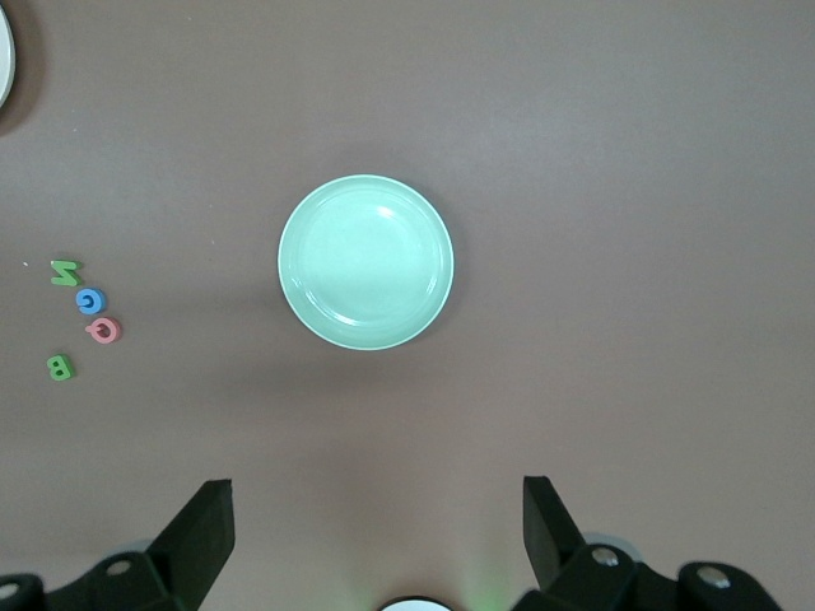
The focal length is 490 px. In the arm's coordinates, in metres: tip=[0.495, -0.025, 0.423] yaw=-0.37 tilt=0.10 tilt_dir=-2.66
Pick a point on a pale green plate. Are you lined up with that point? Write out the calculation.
Pale green plate: pixel (366, 264)
Where the gripper would land: (420, 290)
Offset right in the image ~ -0.064 m
Offset up in the image ~ 0.031 m
Image right, in the arm's axes = (cos(yaw), sin(yaw)) = (cos(-0.37), sin(-0.37)) = (0.932, -0.362)
Image up, in the arm's axes = (-sin(yaw), cos(yaw)) = (0.362, 0.932)
Move = offset right * image right + offset up * image up = -0.064 * (0.932, -0.362) + 0.031 * (0.362, 0.932) = (-0.048, 0.052) m
Goal = tip + move = (0.495, -0.025) + (-0.048, 0.052) = (0.447, 0.027) m
Distance to move = sqrt((-0.048)**2 + 0.052**2) = 0.071 m
Lined up (within 0.02 m)? 0.071 >= 0.02, so no
